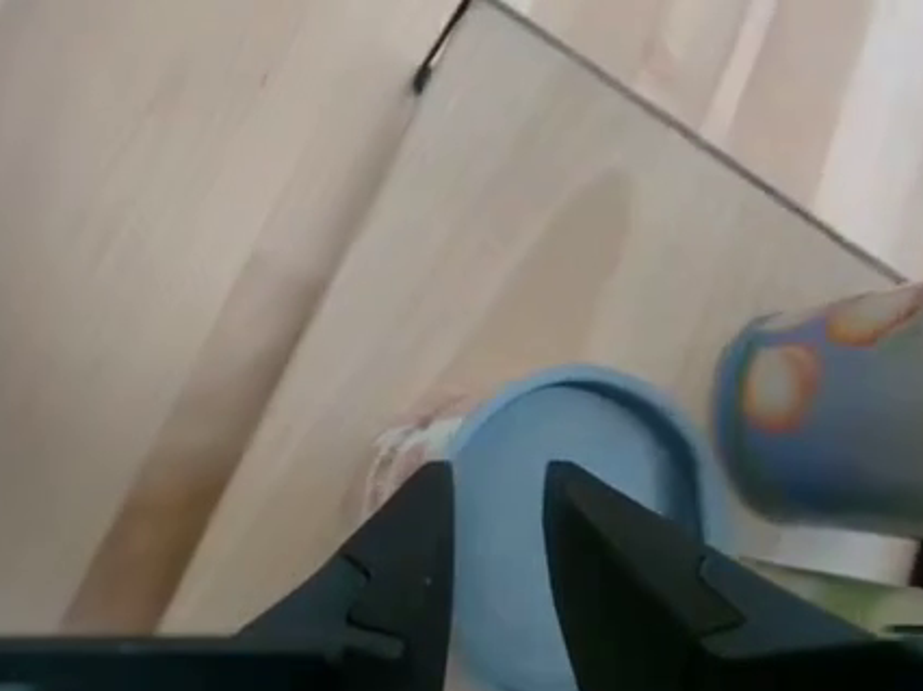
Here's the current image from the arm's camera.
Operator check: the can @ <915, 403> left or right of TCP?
Right
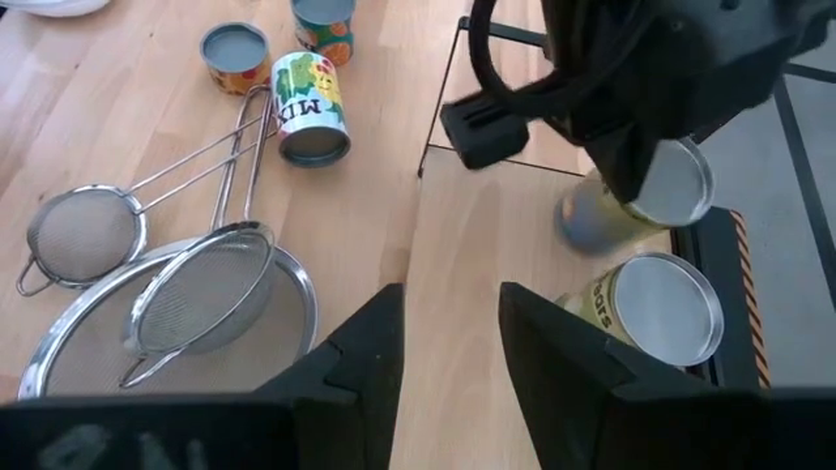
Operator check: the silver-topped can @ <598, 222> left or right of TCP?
Right
